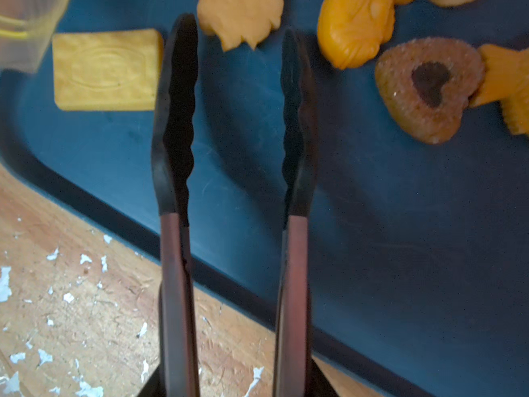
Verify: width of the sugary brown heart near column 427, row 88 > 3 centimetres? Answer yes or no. Yes.
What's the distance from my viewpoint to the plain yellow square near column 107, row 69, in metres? Approx. 0.137 metres.
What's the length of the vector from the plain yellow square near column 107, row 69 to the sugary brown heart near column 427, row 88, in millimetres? Approx. 162 millimetres.
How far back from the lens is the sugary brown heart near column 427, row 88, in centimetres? Approx. 13.6 centimetres.
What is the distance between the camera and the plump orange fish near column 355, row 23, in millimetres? Approx. 129 millimetres.
